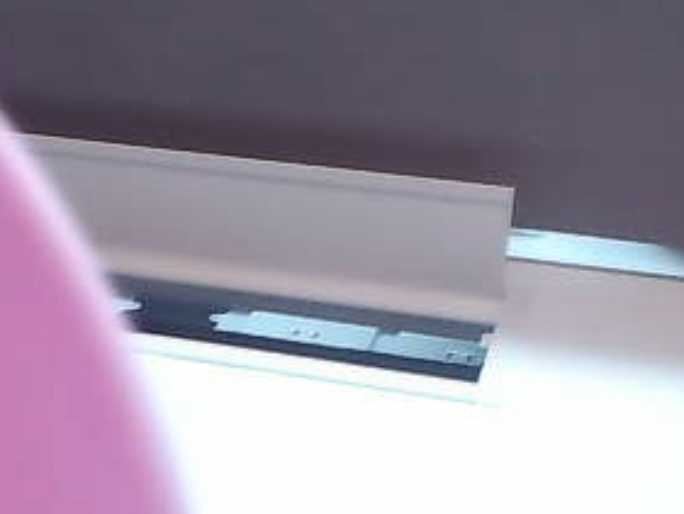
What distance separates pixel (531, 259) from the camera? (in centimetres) Maybe 57.8 cm.
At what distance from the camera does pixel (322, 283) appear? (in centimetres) 54.1 cm or so.
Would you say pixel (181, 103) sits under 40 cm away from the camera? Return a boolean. False
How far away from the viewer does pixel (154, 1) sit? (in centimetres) It's about 55.5 cm away.
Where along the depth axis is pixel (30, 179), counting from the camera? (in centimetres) Estimated at 53.0 cm.
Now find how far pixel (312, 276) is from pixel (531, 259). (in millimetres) They're about 119 mm apart.
